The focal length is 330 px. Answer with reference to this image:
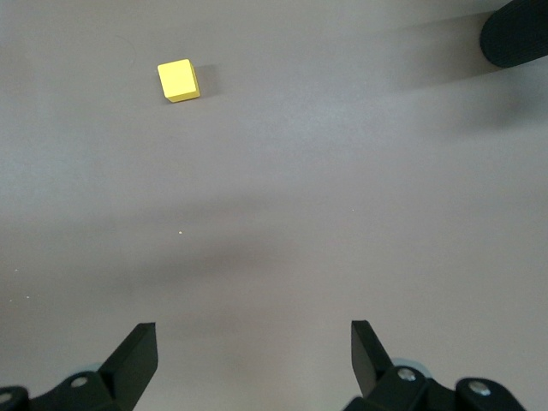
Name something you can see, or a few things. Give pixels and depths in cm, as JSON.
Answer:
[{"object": "block", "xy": [178, 81], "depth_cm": 50.4}]

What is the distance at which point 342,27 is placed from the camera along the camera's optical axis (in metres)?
0.541

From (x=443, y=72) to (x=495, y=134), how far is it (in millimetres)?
141

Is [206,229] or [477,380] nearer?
[477,380]

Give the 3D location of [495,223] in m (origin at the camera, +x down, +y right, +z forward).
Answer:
(0.029, 0.389, 0.583)

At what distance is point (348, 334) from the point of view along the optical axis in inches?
23.94

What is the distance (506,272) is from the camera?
0.595 metres

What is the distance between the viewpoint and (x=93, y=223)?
1.914ft

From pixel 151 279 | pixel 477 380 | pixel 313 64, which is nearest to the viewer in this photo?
pixel 477 380

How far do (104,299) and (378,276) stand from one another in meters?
0.498

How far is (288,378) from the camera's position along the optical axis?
24.45 inches

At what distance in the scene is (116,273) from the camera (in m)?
0.595

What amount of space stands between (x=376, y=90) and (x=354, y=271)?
31.5 centimetres

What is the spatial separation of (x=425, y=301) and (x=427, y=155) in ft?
0.868

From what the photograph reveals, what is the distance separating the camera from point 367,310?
604 mm

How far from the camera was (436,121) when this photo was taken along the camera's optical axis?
22.08 inches

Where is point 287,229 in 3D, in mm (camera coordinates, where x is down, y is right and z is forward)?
(41, 20, 585)

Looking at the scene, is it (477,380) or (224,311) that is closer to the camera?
(477,380)
